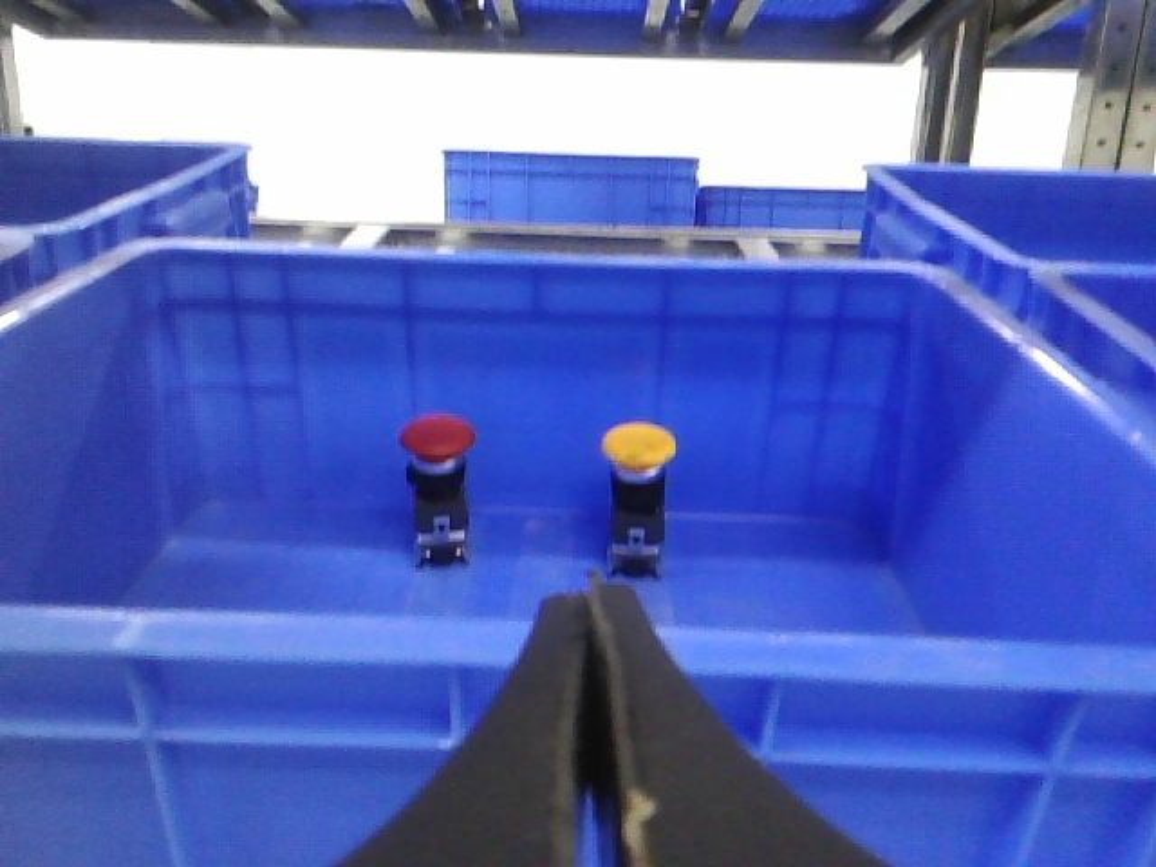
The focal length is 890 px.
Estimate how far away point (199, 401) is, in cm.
50.5
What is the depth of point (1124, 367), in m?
0.38
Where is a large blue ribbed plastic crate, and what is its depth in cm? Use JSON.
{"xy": [905, 591], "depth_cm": 47.1}
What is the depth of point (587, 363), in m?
0.49
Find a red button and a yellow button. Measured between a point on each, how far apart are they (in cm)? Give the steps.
Red button: pixel (439, 438), depth ≈ 46.1 cm
Yellow button: pixel (640, 447), depth ≈ 45.8 cm
Difference in the image plane ≈ 10.4 cm
Depth difference = 46.1 - 45.8 = 0.3 cm
Distance = √(difference in the image plane² + depth difference²) = √(10.4² + 0.3²) = 10.4 cm
